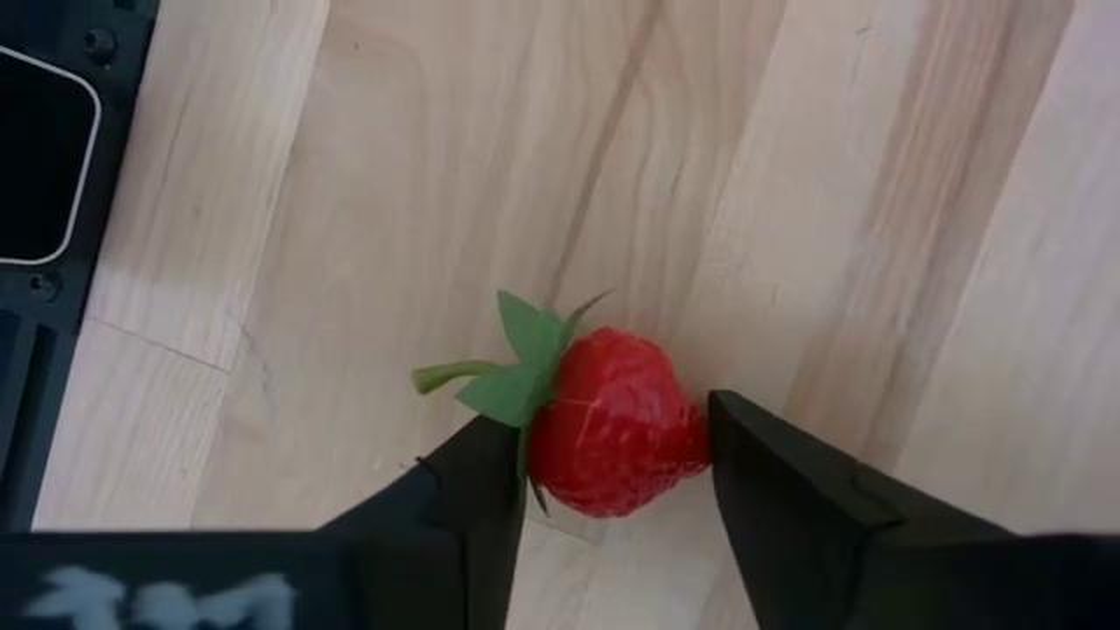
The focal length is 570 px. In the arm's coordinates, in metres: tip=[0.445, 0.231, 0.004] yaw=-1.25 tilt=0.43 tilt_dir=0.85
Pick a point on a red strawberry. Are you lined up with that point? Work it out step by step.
Red strawberry: at (604, 443)
Going straight down, the gripper lands at: (617, 414)
Error right in the image ~ 0.001 m
Error up in the image ~ -0.001 m
Image right, in the arm's axes = (cos(yaw), sin(yaw)) = (cos(-1.25), sin(-1.25)) = (0.315, -0.949)
Image up, in the arm's axes = (-sin(yaw), cos(yaw)) = (0.949, 0.315)
Move = error right * image right + error up * image up = 0.001 * (0.315, -0.949) + (-0.001) * (0.949, 0.315) = (-0.001, -0.001) m
New position = tip + move = (0.445, 0.231) + (-0.001, -0.001) = (0.444, 0.230) m
Distance to move = sqrt((-0.001)**2 + (-0.001)**2) = 0.001 m
Lined up (within 0.02 m)? 0.001 < 0.02, so yes
